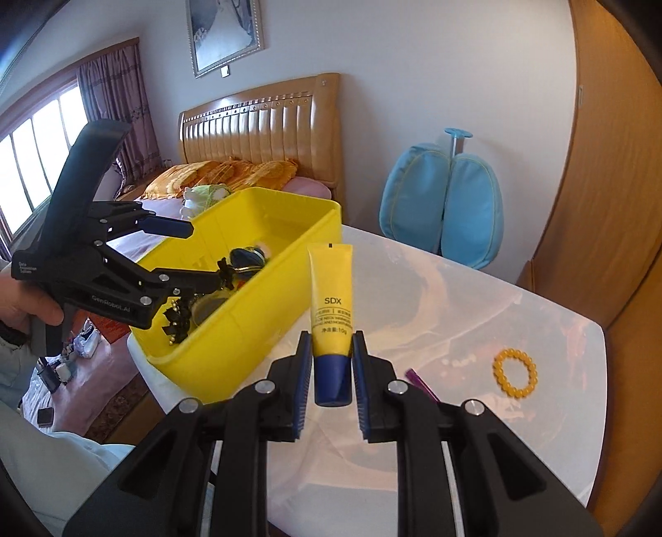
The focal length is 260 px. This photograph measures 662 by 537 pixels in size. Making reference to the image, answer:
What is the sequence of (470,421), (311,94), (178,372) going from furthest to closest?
1. (311,94)
2. (178,372)
3. (470,421)

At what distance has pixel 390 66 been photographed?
809 millimetres

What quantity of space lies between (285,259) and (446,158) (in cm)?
68.5

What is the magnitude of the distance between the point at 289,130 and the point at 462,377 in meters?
1.372

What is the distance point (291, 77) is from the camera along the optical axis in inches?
41.97

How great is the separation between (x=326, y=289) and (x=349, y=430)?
204 mm

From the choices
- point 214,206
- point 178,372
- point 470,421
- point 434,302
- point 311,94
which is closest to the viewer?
point 470,421

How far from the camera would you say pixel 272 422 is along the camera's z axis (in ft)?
0.219

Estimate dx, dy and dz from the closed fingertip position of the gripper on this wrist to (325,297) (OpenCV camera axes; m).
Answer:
(-0.006, -0.024, 0.006)

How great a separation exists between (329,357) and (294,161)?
137.6 cm

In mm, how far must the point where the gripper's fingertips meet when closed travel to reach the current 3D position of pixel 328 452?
190

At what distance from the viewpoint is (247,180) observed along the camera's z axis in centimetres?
121.3

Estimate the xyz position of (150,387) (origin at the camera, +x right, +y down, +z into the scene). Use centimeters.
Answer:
(-28.2, 17.4, 28.4)

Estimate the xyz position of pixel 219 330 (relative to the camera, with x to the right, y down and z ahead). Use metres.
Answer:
(-0.116, 0.057, 0.234)

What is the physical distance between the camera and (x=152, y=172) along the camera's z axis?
245.5cm

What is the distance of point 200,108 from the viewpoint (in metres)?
1.516

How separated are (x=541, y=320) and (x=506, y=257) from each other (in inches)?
36.62

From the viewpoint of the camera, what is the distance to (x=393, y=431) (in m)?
0.065

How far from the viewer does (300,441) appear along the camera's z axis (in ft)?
0.789

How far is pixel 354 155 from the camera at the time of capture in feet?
4.015

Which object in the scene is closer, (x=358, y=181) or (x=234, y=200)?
(x=234, y=200)

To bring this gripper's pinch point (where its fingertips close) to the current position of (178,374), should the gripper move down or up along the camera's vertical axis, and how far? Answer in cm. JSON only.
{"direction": "down", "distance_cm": 6.2}

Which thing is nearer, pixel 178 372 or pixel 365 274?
pixel 178 372

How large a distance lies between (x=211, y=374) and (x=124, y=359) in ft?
2.239

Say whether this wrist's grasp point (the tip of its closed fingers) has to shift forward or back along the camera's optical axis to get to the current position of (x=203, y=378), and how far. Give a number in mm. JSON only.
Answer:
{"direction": "forward", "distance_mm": 102}

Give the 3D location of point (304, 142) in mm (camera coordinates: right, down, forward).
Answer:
(-156, -695, 1198)

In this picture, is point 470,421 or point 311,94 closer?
point 470,421
